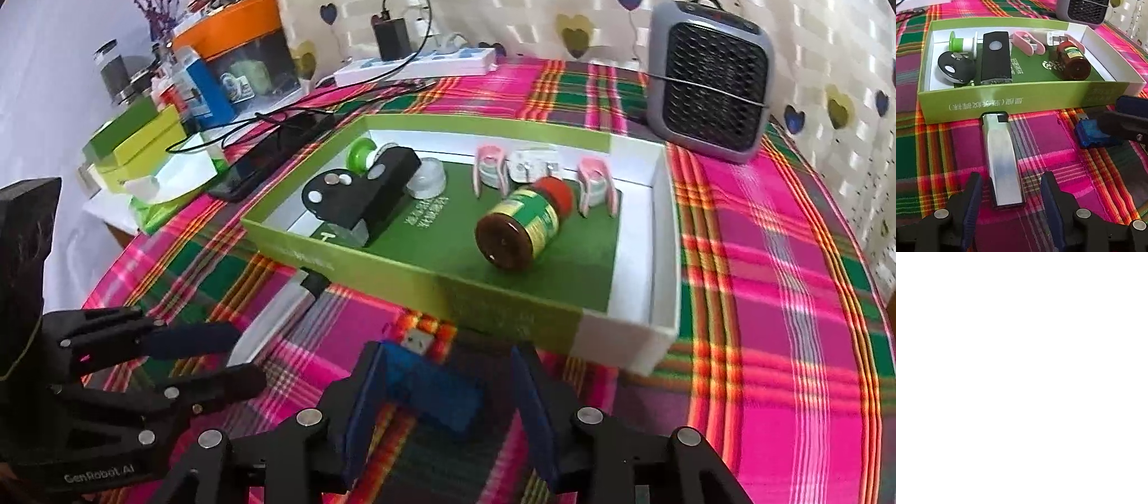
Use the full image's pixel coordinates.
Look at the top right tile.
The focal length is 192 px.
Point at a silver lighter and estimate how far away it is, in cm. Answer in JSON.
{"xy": [1002, 159], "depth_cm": 13.0}
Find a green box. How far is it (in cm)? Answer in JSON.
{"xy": [1026, 100], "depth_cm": 15.5}
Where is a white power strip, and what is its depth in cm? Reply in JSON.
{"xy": [904, 5], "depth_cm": 31.9}
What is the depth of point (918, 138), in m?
0.140
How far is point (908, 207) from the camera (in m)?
0.107
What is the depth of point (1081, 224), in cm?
7.0
